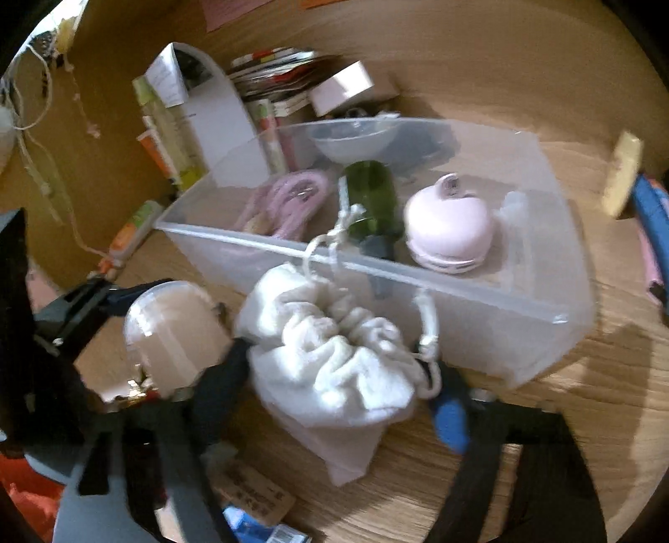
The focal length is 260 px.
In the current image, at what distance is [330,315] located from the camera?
3.73 inches

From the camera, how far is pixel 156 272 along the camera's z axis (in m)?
0.25

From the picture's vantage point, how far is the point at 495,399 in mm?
68

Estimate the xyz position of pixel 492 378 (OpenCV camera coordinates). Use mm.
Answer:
(89, 55, 114)

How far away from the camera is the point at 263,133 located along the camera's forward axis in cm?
23.8

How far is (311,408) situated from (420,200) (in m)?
0.14

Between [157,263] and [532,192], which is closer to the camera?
[532,192]

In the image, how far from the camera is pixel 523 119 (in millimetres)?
184

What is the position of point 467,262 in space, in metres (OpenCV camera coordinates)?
(0.085, -0.010, 0.144)

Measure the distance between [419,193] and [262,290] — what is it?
0.394ft

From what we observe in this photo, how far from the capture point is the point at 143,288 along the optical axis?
0.14 m

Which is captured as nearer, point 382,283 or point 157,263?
point 382,283

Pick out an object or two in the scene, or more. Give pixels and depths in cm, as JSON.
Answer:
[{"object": "white pouch", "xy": [330, 359], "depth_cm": 7.9}]

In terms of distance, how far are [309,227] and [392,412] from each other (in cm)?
17.7

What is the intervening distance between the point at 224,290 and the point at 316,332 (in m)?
0.15

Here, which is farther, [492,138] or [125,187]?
[125,187]

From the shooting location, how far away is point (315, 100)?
232 millimetres

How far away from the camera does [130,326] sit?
0.11 m
